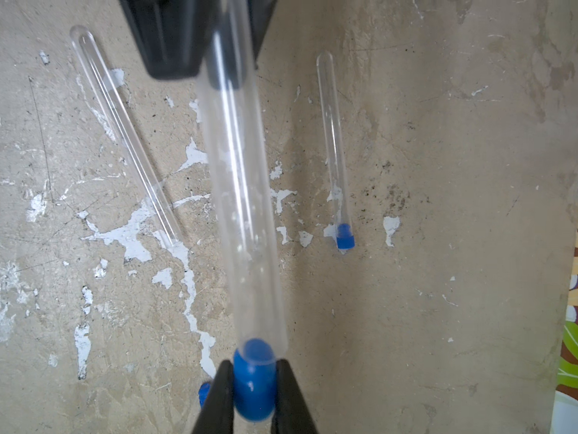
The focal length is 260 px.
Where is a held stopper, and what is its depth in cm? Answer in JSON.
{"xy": [253, 393], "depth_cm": 7.9}
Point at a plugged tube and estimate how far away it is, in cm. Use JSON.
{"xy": [332, 139], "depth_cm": 23.7}
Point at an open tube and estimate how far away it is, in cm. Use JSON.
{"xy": [124, 131], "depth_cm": 19.0}
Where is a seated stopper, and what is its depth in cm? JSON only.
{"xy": [345, 237], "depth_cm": 23.7}
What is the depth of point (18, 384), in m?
0.189
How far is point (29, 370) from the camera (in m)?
0.190
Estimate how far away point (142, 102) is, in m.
0.191
